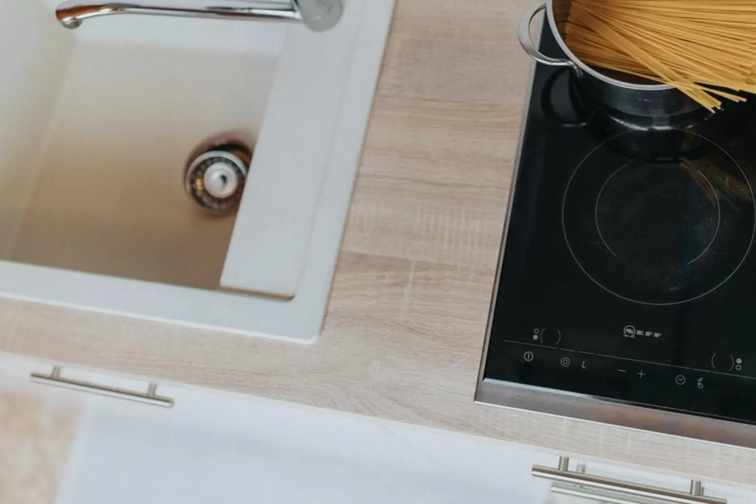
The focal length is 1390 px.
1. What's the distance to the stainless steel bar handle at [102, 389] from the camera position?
It's about 159cm away.
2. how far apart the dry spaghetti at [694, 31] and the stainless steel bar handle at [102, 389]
Close to 79cm.
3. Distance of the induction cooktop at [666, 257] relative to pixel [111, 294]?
I'd say 54cm.
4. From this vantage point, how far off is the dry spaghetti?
121cm, roughly.
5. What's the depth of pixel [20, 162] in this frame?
164cm, roughly.
